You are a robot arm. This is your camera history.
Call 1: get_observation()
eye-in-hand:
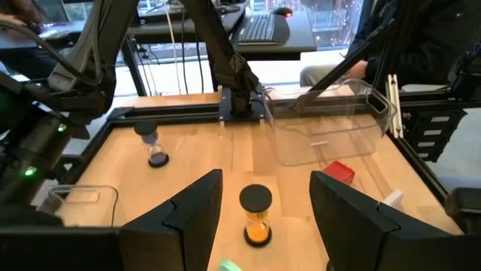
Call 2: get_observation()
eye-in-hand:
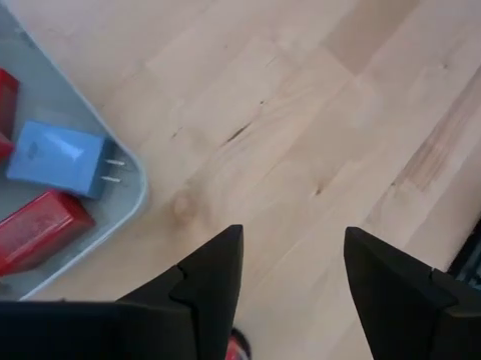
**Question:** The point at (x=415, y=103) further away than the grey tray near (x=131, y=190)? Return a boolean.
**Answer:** True

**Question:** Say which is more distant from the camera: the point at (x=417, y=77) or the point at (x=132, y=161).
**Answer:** The point at (x=417, y=77).

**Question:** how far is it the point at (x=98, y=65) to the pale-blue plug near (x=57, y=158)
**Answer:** 9.0 cm.

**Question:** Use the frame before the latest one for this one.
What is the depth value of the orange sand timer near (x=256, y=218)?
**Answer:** 34.5 cm.

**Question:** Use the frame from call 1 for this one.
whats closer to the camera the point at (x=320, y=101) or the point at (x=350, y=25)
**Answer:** The point at (x=320, y=101).

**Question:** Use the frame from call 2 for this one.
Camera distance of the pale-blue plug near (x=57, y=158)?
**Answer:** 23.7 cm.

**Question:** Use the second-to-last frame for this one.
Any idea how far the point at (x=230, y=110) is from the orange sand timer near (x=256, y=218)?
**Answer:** 38.4 cm.

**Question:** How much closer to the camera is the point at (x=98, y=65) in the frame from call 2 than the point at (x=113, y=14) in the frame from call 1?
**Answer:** 4.5 cm.

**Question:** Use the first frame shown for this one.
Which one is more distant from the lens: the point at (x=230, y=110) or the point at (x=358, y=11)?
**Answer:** The point at (x=358, y=11).

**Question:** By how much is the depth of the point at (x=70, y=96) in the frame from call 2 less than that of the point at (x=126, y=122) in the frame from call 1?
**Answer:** 40.0 cm.

